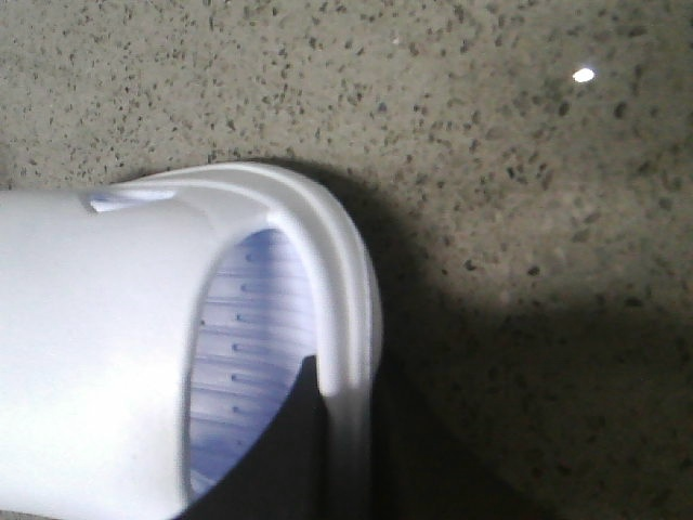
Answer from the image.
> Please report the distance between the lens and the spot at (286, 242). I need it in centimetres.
Approximately 13.4cm.
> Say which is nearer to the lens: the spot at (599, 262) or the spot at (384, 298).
The spot at (599, 262).
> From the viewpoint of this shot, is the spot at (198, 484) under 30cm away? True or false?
True.
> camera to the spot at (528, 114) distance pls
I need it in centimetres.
Approximately 11.5cm.
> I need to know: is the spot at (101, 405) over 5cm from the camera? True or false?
True.
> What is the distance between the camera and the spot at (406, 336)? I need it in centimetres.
Approximately 13.0cm.
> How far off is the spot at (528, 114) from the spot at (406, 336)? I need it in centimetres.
Approximately 5.8cm.
